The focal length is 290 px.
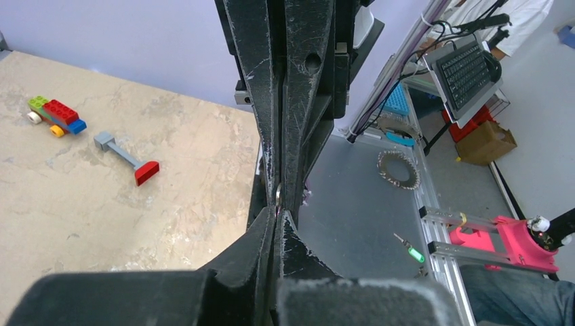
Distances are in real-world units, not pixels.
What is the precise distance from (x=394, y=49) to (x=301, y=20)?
0.717 m

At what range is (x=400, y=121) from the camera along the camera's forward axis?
3.753 ft

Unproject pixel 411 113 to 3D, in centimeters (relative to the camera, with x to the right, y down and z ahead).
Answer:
(49.9, -21.5, 120.9)

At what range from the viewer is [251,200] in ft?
2.416

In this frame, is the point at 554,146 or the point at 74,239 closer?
the point at 74,239

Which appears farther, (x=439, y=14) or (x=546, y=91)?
(x=546, y=91)

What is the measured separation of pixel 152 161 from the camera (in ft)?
2.354

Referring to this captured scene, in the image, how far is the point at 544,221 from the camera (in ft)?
2.681

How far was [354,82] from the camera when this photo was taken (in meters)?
0.853

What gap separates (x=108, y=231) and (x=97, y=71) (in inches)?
20.20

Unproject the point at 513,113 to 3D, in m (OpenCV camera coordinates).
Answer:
(1.960, -0.464, 2.548)

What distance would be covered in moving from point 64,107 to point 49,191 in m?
0.191

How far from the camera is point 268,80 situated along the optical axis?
0.144m

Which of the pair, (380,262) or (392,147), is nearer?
(380,262)

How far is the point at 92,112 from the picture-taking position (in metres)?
0.747

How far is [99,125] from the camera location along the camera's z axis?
0.730 m

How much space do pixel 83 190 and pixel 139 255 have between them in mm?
196

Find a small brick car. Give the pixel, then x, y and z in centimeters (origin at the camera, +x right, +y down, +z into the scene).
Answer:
(56, 115), at (-52.6, -11.1, 64.3)
